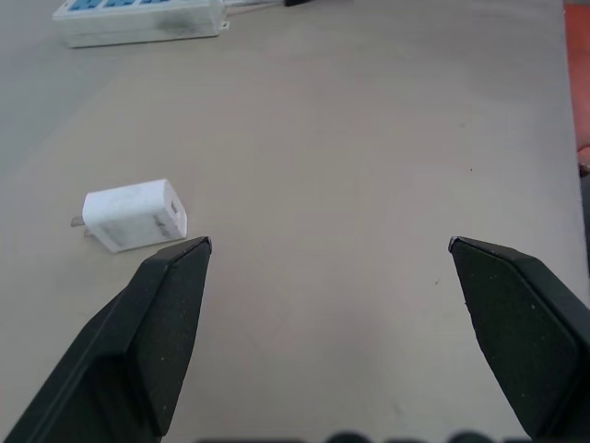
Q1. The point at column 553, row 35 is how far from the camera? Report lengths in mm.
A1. About 299 mm

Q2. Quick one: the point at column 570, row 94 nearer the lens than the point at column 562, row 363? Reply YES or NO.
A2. NO

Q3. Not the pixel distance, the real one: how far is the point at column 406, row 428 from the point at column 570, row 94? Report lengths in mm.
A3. About 260 mm

